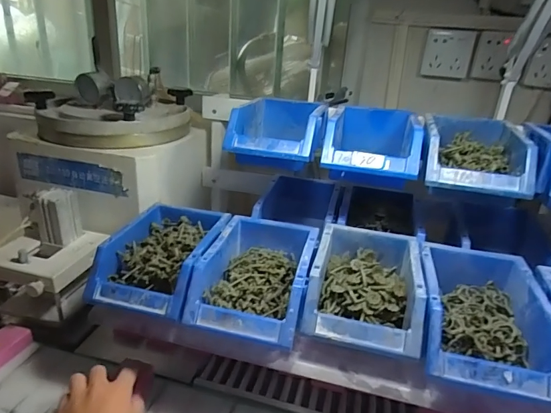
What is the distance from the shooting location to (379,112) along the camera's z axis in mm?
641

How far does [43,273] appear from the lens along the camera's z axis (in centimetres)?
54.3

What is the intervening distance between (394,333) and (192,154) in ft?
1.535

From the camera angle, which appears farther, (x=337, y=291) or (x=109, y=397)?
(x=337, y=291)

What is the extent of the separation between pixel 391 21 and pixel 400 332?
2.151 ft

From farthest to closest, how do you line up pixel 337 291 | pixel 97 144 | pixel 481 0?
pixel 481 0
pixel 97 144
pixel 337 291

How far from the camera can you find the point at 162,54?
101.1 cm

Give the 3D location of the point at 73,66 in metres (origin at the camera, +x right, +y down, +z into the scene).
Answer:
(-0.588, -0.408, 1.146)

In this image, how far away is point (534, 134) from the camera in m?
0.563

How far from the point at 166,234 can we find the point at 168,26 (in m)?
0.684

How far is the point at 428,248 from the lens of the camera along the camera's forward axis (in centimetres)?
50.7

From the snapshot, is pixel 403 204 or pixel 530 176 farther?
pixel 403 204

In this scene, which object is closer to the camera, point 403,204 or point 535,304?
point 535,304

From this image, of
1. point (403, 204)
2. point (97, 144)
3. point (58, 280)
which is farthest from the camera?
point (403, 204)

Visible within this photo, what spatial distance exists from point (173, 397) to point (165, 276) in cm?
15.8

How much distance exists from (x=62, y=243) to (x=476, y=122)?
65.0 centimetres

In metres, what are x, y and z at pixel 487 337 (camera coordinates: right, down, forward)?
(0.229, 0.141, 0.441)

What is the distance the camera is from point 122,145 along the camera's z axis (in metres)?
0.615

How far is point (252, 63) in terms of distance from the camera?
3.864ft

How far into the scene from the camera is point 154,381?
51.2 cm

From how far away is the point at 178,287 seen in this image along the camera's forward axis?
1.443ft

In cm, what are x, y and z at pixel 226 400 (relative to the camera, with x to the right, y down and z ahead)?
(-6.1, 24.1, 49.5)

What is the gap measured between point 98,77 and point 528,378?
2.290 feet
